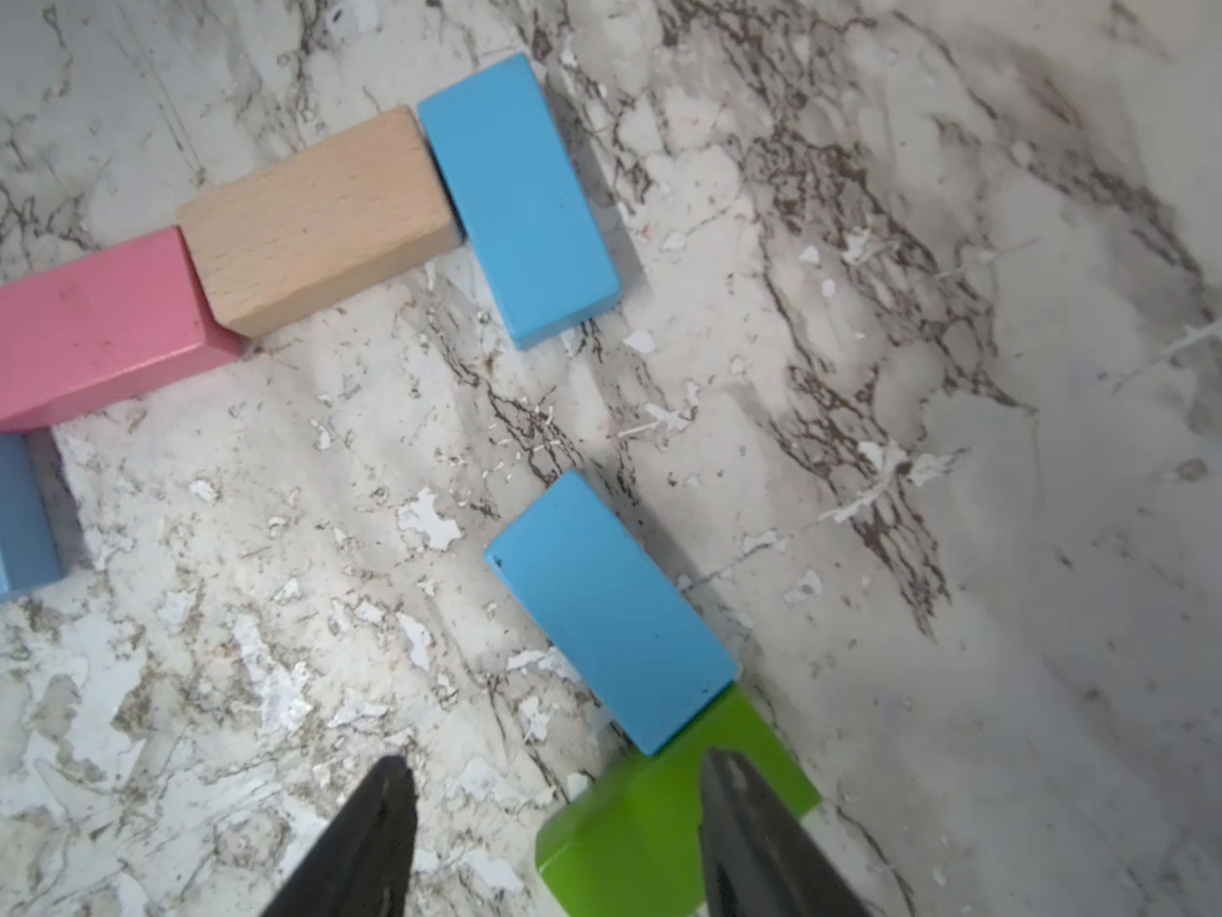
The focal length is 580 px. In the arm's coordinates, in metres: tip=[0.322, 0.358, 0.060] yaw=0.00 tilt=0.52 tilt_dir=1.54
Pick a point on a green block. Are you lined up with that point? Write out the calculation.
Green block: pixel (634, 855)
Spot straight below the gripper: (545, 690)
Gap right in the image ≈ 0.020 m
Gap up in the image ≈ -0.030 m
Image right, in the arm's axes = (cos(yaw), sin(yaw)) = (cos(0.00), sin(0.00)) = (1.000, 0.000)
Image up, in the arm's axes = (-sin(yaw), cos(yaw)) = (0.000, 1.000)
Move = gap right * image right + gap up * image up = 0.020 * (1.000, 0.000) + (-0.030) * (0.000, 1.000) = (0.020, -0.030) m
Goal = tip + move = (0.322, 0.358) + (0.020, -0.030) = (0.342, 0.328) m
Length of the move = sqrt(0.020^2 + (-0.030)^2) = 0.036 m
Lined up (within 0.02 m)? 0.036 >= 0.02, so no
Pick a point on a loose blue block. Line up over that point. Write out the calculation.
Loose blue block: pixel (610, 610)
Spot straight below the gripper: (545, 690)
Gap right in the image ≈ 0.015 m
Gap up in the image ≈ 0.021 m
Image right, in the arm's axes = (cos(yaw), sin(yaw)) = (cos(0.00), sin(0.00)) = (1.000, 0.000)
Image up, in the arm's axes = (-sin(yaw), cos(yaw)) = (0.000, 1.000)
Move = gap right * image right + gap up * image up = 0.015 * (1.000, 0.000) + 0.021 * (0.000, 1.000) = (0.015, 0.021) m
Goal = tip + move = (0.322, 0.358) + (0.015, 0.021) = (0.337, 0.379) m
Length of the move = sqrt(0.015^2 + 0.021^2) = 0.026 m
Lined up already (within 0.02 m)? 0.026 >= 0.02, so no
